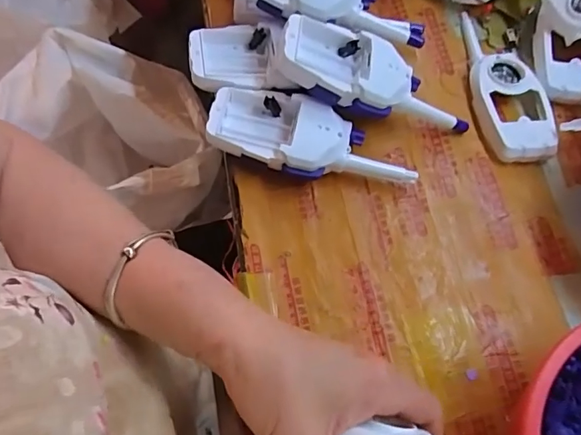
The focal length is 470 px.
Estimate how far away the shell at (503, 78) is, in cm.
41.1
